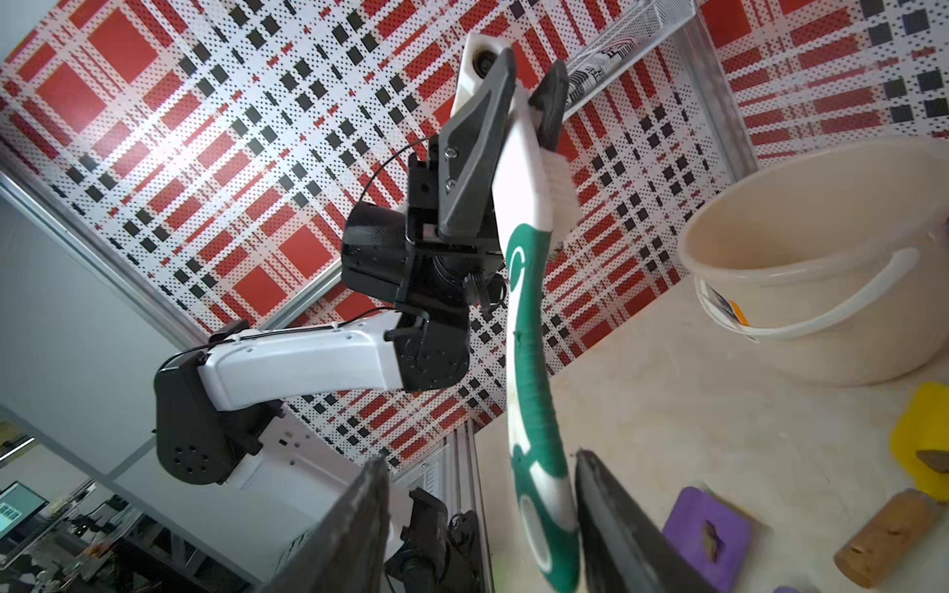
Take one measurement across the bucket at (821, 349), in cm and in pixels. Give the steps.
Actual span ~ 24.2 cm
Opposite edges: (813, 153), (813, 381)
Apparent span = 381 - 153 = 228 px
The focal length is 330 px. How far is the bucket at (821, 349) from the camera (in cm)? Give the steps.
Distance from the camera = focal length * actual span / apparent span = 330 * 24.2 / 228 = 35.0 cm
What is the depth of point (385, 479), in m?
0.083
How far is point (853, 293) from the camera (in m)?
0.277
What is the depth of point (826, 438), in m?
0.340
